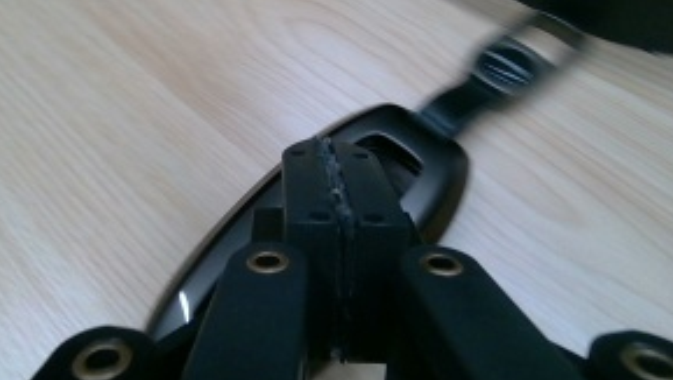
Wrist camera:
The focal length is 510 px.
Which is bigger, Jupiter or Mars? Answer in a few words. Jupiter is bigger
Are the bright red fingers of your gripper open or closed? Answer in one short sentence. Your gripper's fingers are black, not bright red, and they are closed together.
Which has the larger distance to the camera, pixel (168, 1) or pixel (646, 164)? pixel (168, 1)
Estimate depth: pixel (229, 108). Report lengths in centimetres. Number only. 14.7
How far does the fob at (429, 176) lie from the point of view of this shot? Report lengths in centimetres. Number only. 10.8
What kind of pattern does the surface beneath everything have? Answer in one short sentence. It has a pale wood-grain pattern with fine streaks.
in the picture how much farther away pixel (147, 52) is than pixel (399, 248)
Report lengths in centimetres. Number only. 7.8
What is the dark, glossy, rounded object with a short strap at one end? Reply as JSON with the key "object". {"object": "key fob"}
